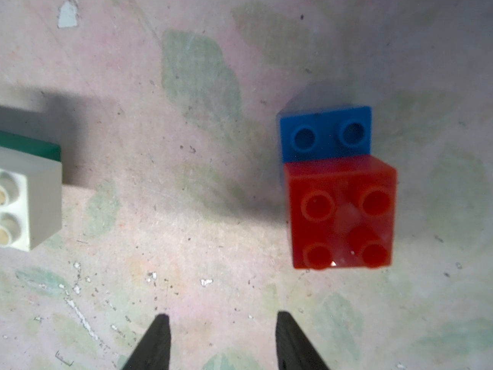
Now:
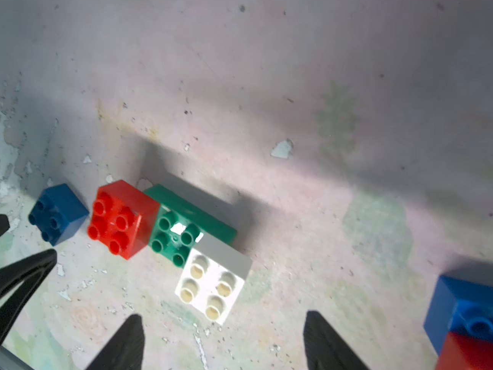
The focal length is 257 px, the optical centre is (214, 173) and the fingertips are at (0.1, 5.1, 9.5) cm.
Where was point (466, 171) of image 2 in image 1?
out of view
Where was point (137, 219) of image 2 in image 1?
out of view
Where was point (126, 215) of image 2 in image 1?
out of view
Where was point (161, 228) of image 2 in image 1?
out of view
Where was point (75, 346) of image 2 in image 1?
out of view
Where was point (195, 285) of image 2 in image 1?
out of view
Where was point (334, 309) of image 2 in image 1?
[192, 203]
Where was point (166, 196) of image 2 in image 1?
out of view
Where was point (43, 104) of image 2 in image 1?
out of view
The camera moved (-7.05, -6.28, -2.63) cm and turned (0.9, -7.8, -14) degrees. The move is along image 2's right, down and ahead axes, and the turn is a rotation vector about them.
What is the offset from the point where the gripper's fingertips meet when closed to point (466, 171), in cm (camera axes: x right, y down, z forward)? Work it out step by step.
In image 1: out of view, so can't triangulate
Depth by eye ≈ 12.2 cm
Right of the camera = (x − centre x) × depth / focal length = (466 − 214) × 12.2 / 257 = 12.0 cm
Down from the camera = (y − centre y) × depth / focal length = (171 − 173) × 12.2 / 257 = -0.1 cm
From the fingertips = (right, down, depth) − fingertips = (12.0, -0.1, 12.2) − (0.1, 5.1, 9.5) = (11.9, -5.2, 2.7) cm
Between the fingers? no
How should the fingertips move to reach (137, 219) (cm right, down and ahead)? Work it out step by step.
In image 1: out of view, so can't triangulate
Depth by eye ≈ 14.4 cm
Right of the camera ≈ -4.4 cm
Down from the camera ≈ 2.4 cm
From the fingertips = (right, down, depth) − fingertips = (-4.4, 2.4, 14.4) − (0.1, 5.1, 9.5) = (-4.5, -2.7, 4.9) cm
Between the fingers? no
